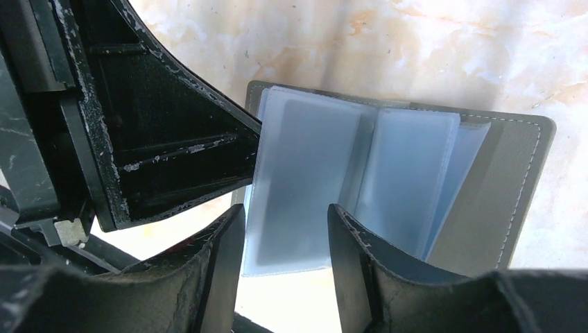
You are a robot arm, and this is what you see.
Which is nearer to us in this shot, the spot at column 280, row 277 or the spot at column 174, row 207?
the spot at column 174, row 207
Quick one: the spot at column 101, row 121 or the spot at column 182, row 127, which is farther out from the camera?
the spot at column 182, row 127
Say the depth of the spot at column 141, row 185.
11.7 centimetres
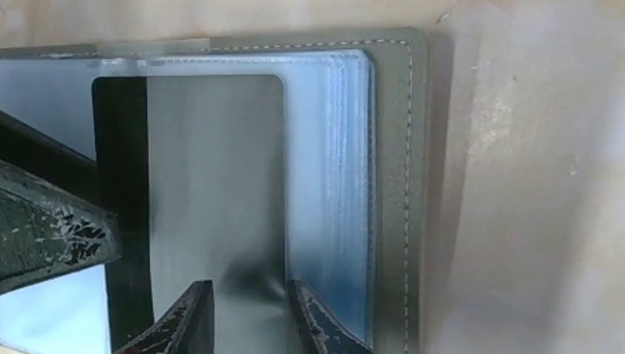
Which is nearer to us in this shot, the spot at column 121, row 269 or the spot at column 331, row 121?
the spot at column 331, row 121
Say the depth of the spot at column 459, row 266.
13.7 centimetres
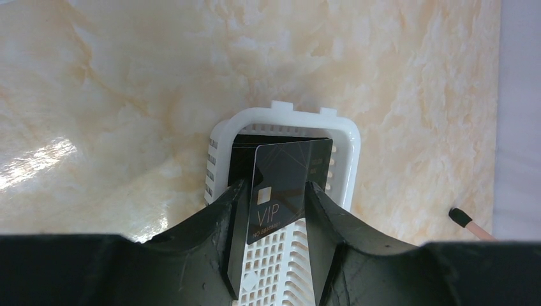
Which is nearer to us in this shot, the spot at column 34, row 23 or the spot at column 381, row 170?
the spot at column 34, row 23
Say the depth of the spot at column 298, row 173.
17.0 centimetres
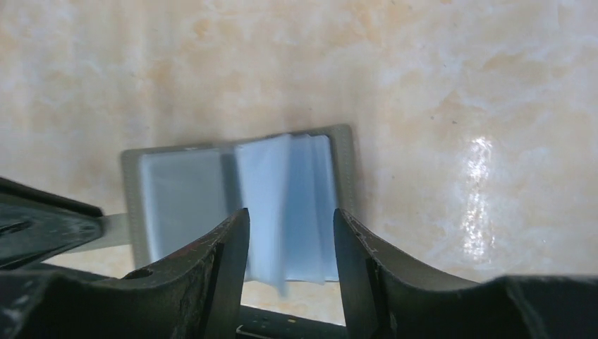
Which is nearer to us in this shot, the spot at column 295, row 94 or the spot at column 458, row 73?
the spot at column 458, row 73
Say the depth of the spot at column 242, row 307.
23.7 centimetres
